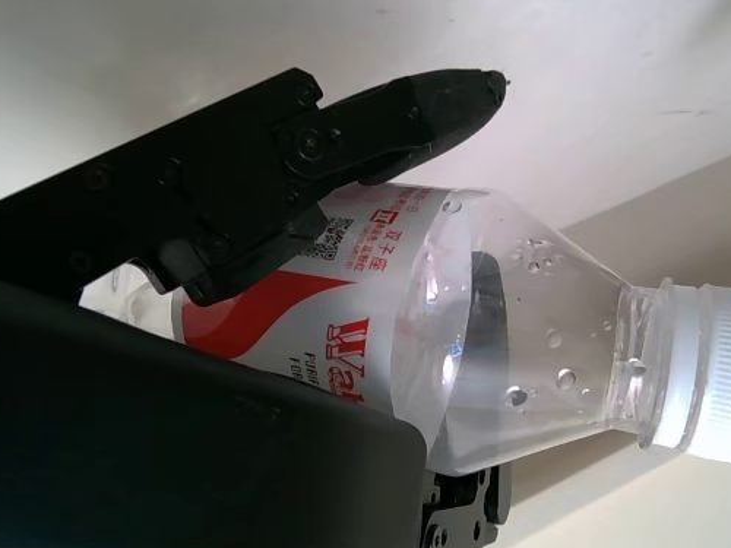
Operator: is the camera less than 8 cm away from the spot at pixel [29, 385]
(yes/no)
Robot: Yes.
Operator: Please tell me the depth of the spot at pixel [0, 247] as seen from the camera. I need it in centimeters.
Robot: 7.0
Operator: At what distance from the camera does the spot at pixel [279, 9] appear? I need it in centimeters.
Robot: 20.4
